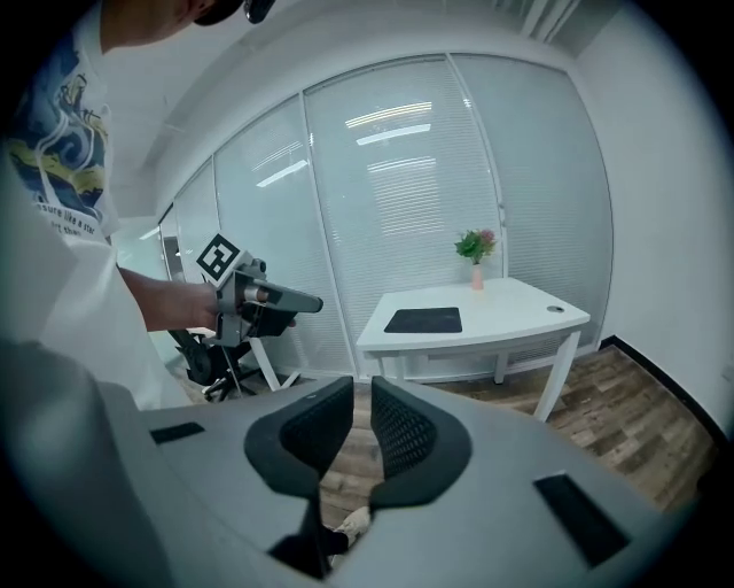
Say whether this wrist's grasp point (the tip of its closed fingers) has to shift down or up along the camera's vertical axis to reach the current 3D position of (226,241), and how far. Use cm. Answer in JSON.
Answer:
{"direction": "up", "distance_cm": 12.3}

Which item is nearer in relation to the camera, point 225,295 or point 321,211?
point 225,295

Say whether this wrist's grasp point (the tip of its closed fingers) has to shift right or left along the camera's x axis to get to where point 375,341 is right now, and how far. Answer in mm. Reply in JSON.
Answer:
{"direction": "right", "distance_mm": 38}

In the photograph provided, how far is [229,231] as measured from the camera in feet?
4.45

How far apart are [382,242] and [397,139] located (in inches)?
26.56

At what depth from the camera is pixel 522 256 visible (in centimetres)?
84.7

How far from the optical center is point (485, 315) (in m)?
0.55

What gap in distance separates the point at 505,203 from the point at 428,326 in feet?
2.97

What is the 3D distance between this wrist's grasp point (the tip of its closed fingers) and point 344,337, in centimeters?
125.4

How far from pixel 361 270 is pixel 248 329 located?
95.0cm

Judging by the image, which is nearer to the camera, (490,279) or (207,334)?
(207,334)

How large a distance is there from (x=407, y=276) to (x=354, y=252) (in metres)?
0.38

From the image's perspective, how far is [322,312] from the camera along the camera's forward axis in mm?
1311

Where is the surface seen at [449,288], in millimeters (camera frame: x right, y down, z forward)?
(469, -15, 928)

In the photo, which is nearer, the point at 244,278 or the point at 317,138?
the point at 244,278

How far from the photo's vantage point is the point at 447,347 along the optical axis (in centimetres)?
50.2

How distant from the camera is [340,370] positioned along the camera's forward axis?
1.43 metres

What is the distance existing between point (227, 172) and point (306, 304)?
1.97 metres

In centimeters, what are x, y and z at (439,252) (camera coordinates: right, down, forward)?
(44.3, -23.8, 98.7)

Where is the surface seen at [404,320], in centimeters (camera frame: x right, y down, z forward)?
(14.9, 11.6, 66.8)

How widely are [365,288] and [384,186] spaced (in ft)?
2.19

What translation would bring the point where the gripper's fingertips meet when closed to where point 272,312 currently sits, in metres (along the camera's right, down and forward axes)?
(-0.141, -0.019, 0.146)

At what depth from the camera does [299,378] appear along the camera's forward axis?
154.2 centimetres

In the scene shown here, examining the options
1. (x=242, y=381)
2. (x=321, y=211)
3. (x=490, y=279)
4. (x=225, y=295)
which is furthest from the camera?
(x=242, y=381)

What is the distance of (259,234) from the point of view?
1.28 metres

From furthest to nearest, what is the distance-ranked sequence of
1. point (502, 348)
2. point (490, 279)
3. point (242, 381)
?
point (242, 381) → point (490, 279) → point (502, 348)

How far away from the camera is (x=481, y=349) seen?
0.49m
